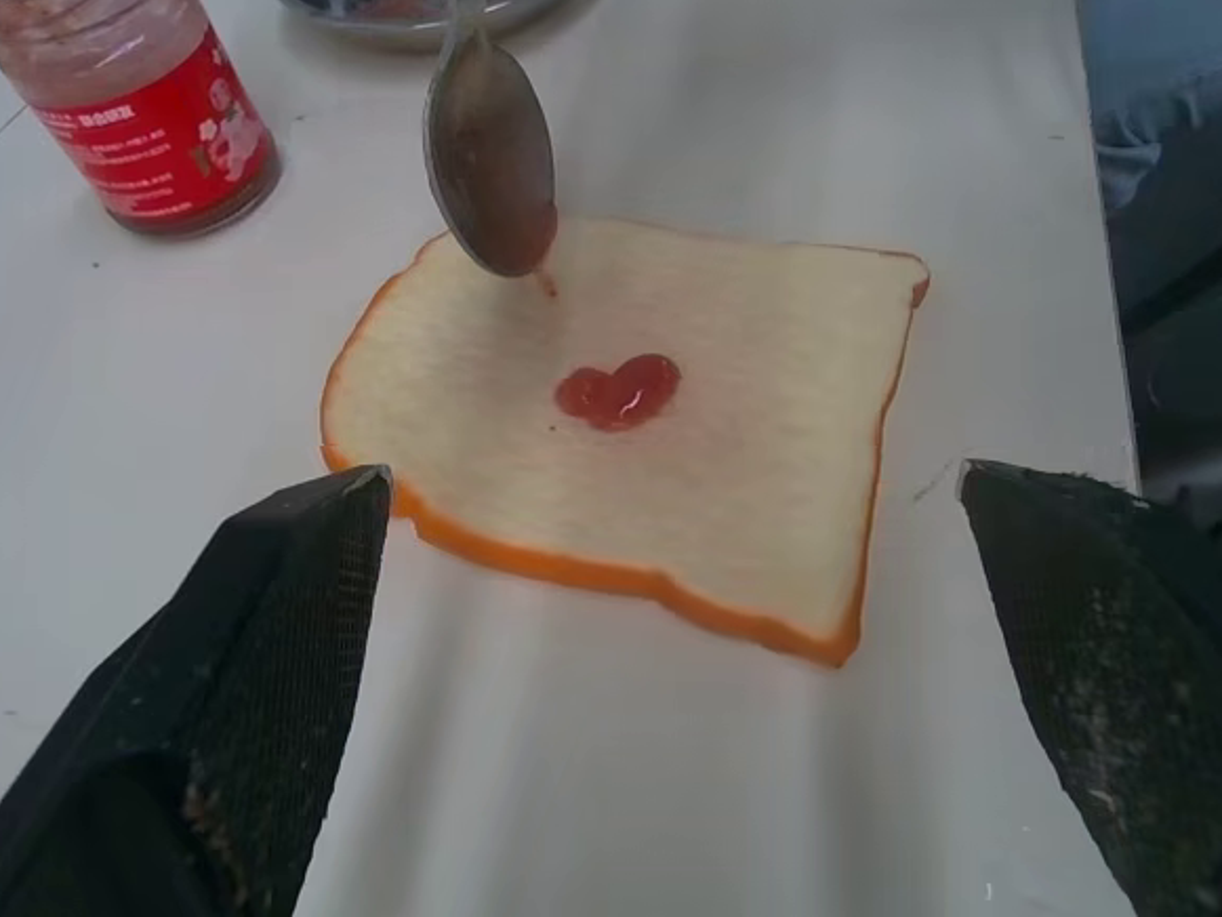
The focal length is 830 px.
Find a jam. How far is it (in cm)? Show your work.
Position in the image: (619, 400)
Edge pixels: (560, 408), (677, 383)
Size in the image = sqrt((677 - 560)**2 + (408 - 383)**2) = 120 px
Actual size ~ 2.8 cm
Depth = focal length * actual size / size in the image = 830 * 2.8 / 120 = 19.4 cm
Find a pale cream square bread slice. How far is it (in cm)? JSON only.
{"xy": [726, 512], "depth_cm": 17.4}
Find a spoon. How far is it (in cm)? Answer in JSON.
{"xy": [493, 232], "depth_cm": 16.3}
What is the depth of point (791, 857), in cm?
14.4
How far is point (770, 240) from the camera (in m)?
0.23
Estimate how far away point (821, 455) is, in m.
0.18
